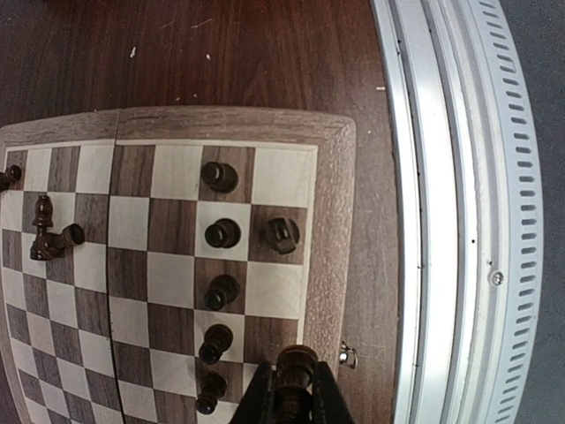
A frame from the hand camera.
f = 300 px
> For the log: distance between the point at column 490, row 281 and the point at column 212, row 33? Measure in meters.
I get 0.265 m.
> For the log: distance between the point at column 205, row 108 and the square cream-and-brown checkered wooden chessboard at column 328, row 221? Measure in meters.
I get 0.093 m.
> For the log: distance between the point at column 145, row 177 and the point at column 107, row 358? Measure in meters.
I get 0.122 m.
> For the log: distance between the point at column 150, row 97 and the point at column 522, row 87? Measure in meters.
I get 0.286 m.
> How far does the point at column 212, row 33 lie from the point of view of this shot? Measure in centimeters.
I'd estimate 17.9 cm.
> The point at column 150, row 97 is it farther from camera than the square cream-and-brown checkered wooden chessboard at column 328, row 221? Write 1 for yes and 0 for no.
1
